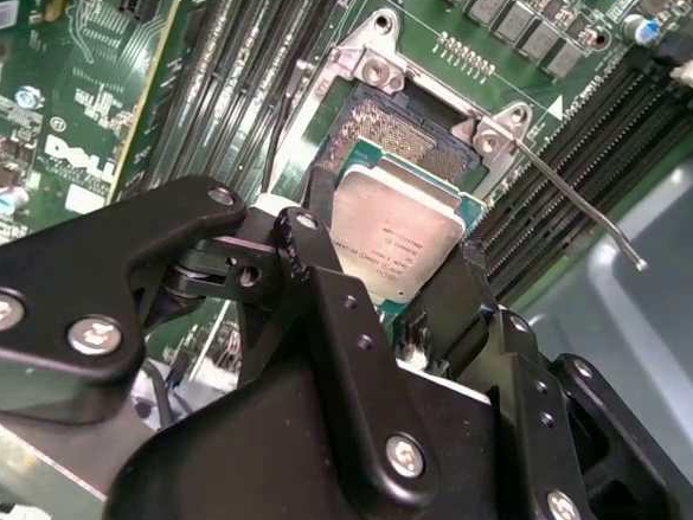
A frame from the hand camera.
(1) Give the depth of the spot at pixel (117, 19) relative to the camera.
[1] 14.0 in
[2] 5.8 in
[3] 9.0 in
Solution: [2] 5.8 in
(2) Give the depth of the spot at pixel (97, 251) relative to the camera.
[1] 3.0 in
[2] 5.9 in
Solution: [1] 3.0 in
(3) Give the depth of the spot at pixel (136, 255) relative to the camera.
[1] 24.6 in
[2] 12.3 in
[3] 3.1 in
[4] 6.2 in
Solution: [3] 3.1 in
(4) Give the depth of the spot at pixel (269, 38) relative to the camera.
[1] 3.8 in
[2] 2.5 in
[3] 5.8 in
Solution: [3] 5.8 in
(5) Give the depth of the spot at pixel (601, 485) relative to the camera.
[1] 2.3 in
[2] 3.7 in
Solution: [2] 3.7 in
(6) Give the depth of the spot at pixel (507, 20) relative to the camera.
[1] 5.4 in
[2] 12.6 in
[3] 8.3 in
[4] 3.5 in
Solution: [1] 5.4 in
